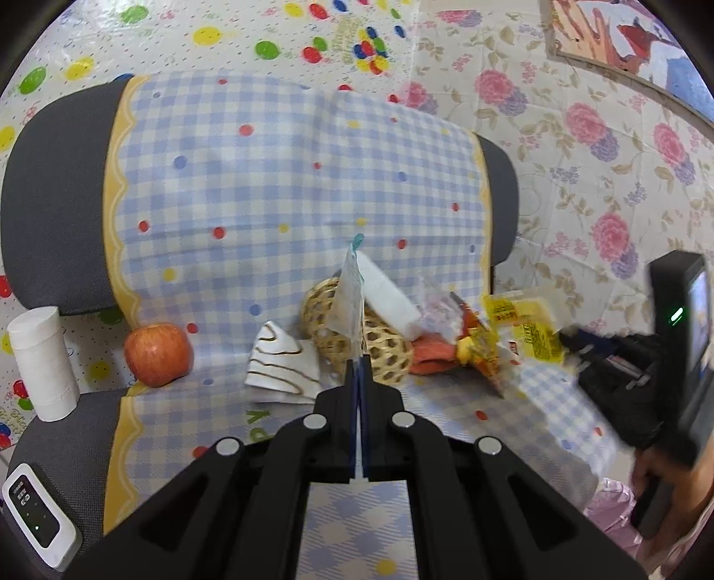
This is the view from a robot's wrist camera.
Operator: How far is the wicker basket at (379, 348) away from the swirl-printed napkin at (281, 360)? A rough figure will do.
Robot: Around 0.10 meters
Operator: Work out how far the swirl-printed napkin at (281, 360) is from the camera's viewpoint. A rough figure will do.
Robot: Around 0.27 meters
Operator: How far is the white block at (386, 298) located from the apple at (156, 352)? A rough figure will do.
Robot: Around 0.24 meters
Operator: distance the surface at (166, 376) and the surface at (168, 352)
A rough figure will do.
Robot: Around 0.03 meters
Operator: How far away does the apple at (156, 352) sit from the point where this was shot? A rough figure will do.
Robot: Around 0.22 meters
Operator: Compute the depth of the surface at (441, 125) in camera coordinates. A rough figure will do.
Robot: Around 0.39 meters
Operator: Between the surface at (501, 120) and the white block at (386, 298), which is at greater depth?
Robot: The surface at (501, 120)
Operator: So how far is the surface at (488, 124) from the surface at (146, 437)? A rough figure will do.
Robot: Around 0.86 meters
